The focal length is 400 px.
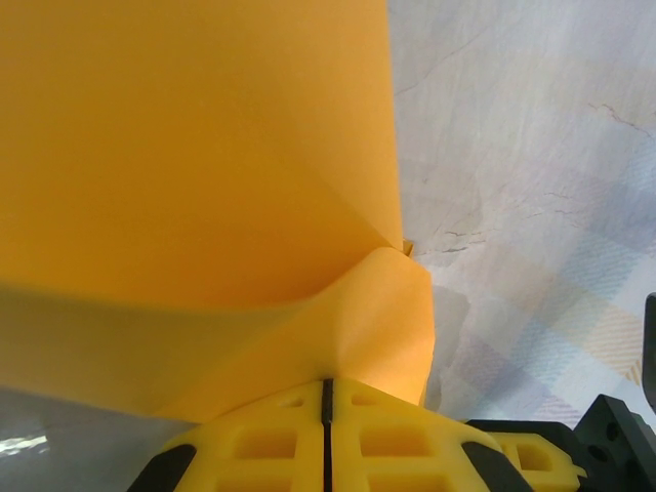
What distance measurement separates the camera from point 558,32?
83 mm

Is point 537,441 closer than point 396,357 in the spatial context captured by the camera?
No

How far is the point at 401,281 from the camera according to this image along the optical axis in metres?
0.085

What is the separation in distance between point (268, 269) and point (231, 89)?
28 mm

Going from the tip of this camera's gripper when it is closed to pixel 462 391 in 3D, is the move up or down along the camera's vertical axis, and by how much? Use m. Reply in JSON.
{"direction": "down", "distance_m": 0.021}

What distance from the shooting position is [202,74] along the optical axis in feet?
0.151

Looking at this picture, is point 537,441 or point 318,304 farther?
point 537,441

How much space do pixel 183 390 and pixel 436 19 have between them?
2.82 inches

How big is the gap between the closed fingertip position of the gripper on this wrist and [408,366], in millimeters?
23

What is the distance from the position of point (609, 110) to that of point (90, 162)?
0.134m

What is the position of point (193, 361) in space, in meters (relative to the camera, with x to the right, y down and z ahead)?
(-0.021, 0.018, 0.064)

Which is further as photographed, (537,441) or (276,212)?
(537,441)

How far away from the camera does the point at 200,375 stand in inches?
2.60

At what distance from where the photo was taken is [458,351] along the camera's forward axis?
0.133m

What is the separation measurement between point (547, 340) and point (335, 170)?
0.184 metres

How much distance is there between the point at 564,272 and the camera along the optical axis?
0.161 metres

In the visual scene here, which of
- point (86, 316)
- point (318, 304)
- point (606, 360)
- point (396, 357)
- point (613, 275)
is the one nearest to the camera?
point (86, 316)

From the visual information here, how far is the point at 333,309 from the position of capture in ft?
0.251

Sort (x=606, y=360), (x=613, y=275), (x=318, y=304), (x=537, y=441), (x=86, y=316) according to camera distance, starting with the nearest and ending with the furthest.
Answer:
1. (x=86, y=316)
2. (x=318, y=304)
3. (x=537, y=441)
4. (x=613, y=275)
5. (x=606, y=360)

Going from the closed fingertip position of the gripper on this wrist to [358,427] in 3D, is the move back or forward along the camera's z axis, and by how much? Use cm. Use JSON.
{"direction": "back", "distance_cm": 2.5}

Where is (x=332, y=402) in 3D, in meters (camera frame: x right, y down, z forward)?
(0.002, 0.029, 0.076)

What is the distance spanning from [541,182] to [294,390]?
3.41 inches

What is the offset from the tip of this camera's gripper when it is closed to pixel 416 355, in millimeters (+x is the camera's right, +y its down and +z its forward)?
(23, -8, 8)

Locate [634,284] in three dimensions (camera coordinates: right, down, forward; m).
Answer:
(0.211, 0.025, 0.268)

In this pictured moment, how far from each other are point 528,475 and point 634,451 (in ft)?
0.130

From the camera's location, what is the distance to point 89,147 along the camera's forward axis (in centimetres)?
4.3

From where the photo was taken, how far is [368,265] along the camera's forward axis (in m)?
0.077
